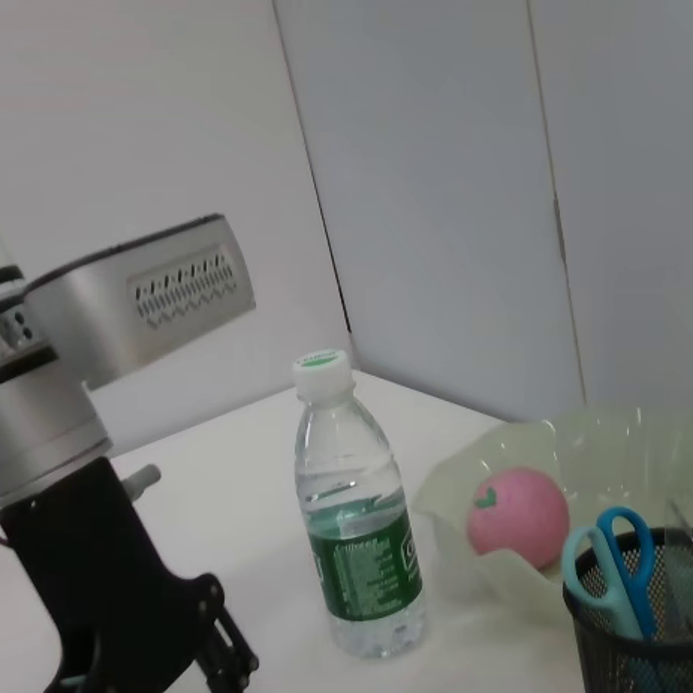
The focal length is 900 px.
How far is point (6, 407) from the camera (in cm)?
33.4
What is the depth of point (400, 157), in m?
0.822
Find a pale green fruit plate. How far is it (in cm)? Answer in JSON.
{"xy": [677, 451], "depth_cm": 60.8}
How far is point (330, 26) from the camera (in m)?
0.846
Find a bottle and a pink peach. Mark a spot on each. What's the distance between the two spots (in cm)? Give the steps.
Bottle: pixel (355, 541), depth ≈ 49.9 cm
Pink peach: pixel (515, 511), depth ≈ 55.4 cm
Difference across the image ≈ 9.6 cm
Depth difference = 55.4 - 49.9 = 5.5 cm
Straight-line distance = √(difference across the image² + depth difference²) = √(9.6² + 5.5²) = 11.1 cm
